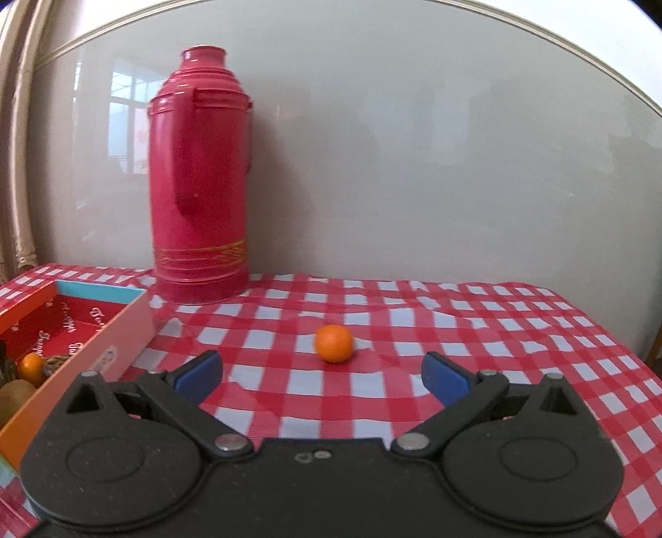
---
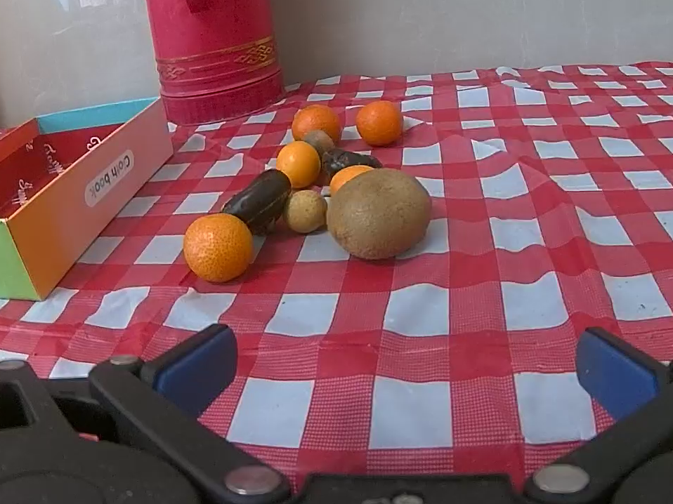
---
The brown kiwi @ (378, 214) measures 5.7 centimetres across.
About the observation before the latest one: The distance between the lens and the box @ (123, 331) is 24.8 centimetres.
